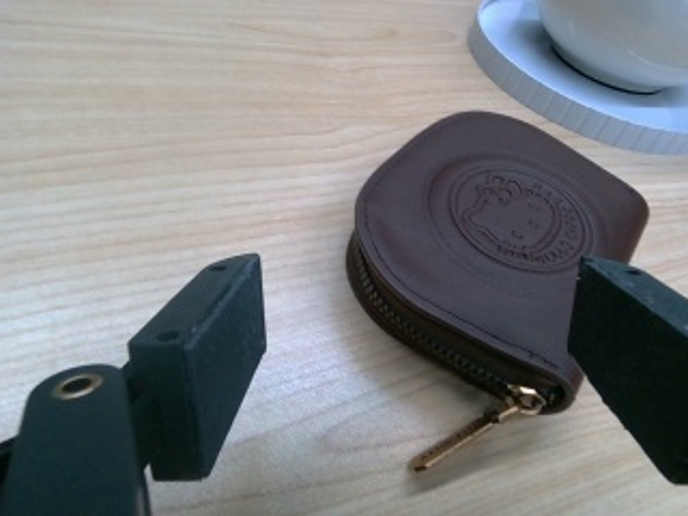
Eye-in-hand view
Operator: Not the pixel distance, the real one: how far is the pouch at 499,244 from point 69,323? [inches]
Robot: Close to 4.9 in.
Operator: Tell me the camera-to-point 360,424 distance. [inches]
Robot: About 5.0 in.
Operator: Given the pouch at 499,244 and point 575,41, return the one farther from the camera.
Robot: Point 575,41 is deeper.
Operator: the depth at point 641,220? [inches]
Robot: About 6.5 in from the camera.
